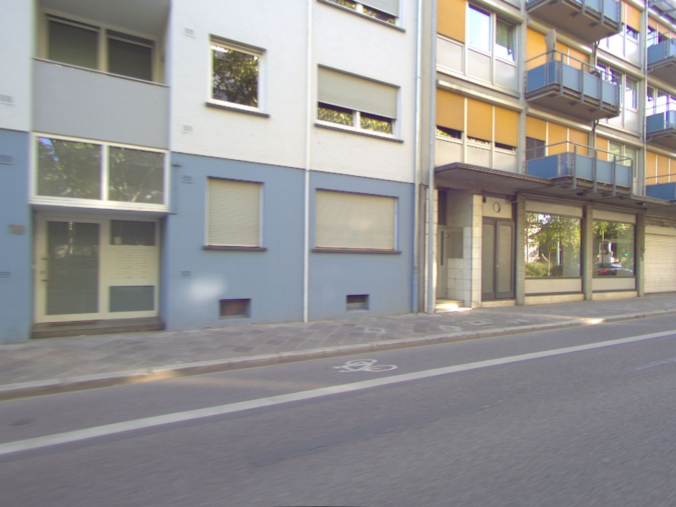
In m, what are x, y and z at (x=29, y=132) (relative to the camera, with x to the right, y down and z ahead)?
(-5.15, -1.94, 6.75)

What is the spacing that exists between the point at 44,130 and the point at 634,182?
2070 cm

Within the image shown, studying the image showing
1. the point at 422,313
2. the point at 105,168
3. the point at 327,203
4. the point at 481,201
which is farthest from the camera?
the point at 481,201

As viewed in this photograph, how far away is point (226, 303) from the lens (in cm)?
1050

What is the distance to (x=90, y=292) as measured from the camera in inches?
323

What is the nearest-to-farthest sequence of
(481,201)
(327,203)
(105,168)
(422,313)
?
(105,168)
(327,203)
(422,313)
(481,201)

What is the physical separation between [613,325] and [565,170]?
464cm

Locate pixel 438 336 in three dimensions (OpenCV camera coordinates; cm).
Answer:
(204, 161, 850)

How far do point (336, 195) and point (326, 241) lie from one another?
1.10 meters

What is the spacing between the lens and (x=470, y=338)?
8.69 meters

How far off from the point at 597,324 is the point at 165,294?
401 inches

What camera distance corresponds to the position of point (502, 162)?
44.0 feet

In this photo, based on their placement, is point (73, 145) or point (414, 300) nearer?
point (73, 145)

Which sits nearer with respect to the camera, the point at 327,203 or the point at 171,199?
the point at 171,199

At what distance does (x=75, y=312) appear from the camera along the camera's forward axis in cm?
804

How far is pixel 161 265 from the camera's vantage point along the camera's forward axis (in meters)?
8.35

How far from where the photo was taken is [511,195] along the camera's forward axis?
1347 centimetres

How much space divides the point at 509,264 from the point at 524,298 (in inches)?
52.8

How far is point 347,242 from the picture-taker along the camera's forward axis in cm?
1019

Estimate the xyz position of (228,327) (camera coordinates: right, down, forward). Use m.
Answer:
(-2.19, 1.43, 8.27)

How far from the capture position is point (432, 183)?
1160 cm

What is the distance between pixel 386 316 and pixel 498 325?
100 inches

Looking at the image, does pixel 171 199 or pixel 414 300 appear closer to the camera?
pixel 171 199
